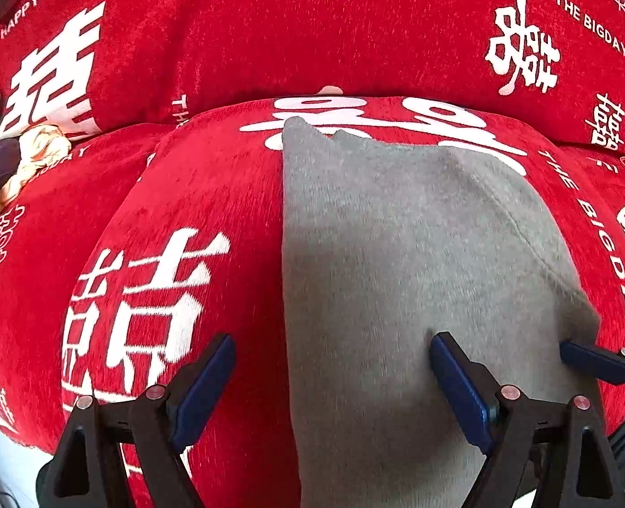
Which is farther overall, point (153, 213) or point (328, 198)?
point (153, 213)

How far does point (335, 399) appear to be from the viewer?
10.2 centimetres

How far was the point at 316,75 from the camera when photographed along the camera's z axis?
35.1 centimetres

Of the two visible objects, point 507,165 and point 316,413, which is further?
point 507,165

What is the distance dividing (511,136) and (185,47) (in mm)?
519

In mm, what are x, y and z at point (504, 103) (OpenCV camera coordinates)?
(336, -273, 354)

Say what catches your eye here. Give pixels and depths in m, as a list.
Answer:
- red sofa cushion [186, 205]: 0.235 m
- grey knit garment [402, 268]: 0.130 m
- back cushion [285, 30]: 0.289 m

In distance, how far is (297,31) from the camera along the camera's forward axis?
290 millimetres

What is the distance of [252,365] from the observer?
6.06 inches

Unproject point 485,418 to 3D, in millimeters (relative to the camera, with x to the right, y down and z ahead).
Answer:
(48, 47, 57)

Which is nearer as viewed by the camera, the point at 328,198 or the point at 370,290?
the point at 370,290

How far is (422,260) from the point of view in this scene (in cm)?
13.4

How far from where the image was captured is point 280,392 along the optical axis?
146 millimetres

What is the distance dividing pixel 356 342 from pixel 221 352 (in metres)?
0.055

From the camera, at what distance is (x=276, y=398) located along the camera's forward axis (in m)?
0.144

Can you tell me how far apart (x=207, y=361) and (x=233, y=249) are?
118 millimetres

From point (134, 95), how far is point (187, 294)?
15.31 inches

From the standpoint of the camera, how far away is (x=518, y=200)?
16.2cm
